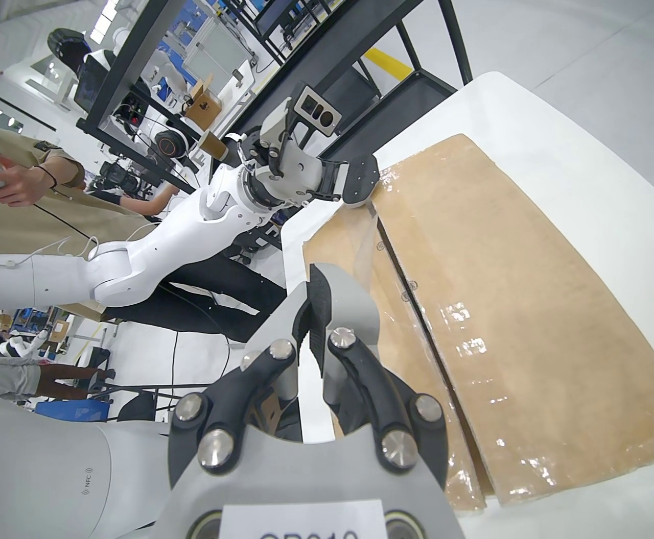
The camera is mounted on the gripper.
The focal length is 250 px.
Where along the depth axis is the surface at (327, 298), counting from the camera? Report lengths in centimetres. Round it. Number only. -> 9
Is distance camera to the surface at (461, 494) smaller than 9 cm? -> No
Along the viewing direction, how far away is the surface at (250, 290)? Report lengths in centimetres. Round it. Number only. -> 105
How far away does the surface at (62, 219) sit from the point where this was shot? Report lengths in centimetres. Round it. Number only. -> 61
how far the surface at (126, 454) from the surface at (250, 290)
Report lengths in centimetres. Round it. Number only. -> 67
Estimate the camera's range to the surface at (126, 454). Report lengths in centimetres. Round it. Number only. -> 42
